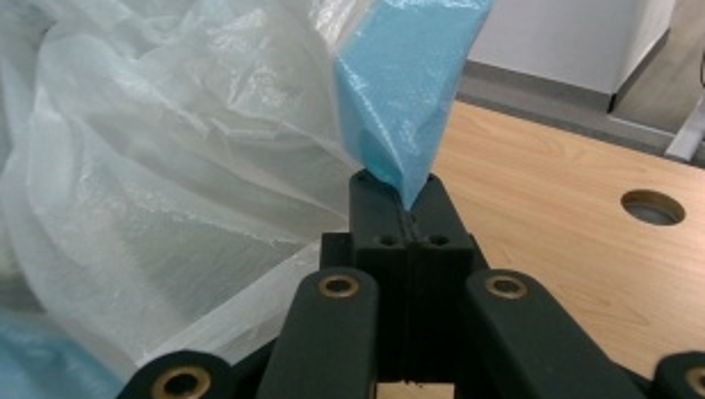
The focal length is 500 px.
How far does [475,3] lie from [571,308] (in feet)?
0.946

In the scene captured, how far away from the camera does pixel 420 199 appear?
101mm

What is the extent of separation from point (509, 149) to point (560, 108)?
4.683 ft

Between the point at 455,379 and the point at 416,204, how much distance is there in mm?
33

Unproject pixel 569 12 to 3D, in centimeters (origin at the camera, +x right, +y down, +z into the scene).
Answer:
(72.6, -62.8, 163.5)

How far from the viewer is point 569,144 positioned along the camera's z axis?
0.512m

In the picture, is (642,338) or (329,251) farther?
(642,338)

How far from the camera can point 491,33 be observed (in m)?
1.824

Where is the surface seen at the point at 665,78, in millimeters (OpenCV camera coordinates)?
(1201, -466, 1886)

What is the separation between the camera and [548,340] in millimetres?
61

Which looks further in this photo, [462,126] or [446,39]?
[462,126]

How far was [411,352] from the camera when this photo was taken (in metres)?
0.083

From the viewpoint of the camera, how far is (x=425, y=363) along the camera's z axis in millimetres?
83

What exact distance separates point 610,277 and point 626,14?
1506mm

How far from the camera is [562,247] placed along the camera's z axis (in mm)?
398

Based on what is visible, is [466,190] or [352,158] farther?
[466,190]

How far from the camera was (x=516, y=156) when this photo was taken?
19.78 inches

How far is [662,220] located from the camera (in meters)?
0.422

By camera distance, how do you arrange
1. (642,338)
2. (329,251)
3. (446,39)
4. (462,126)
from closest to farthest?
1. (329,251)
2. (446,39)
3. (642,338)
4. (462,126)

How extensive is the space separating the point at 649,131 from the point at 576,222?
1.476 meters

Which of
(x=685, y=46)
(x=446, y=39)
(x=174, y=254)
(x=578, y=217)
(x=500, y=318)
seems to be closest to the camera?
(x=500, y=318)

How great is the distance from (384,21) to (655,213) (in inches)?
15.99

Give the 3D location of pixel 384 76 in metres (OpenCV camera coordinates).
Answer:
(0.007, -0.028, 0.112)
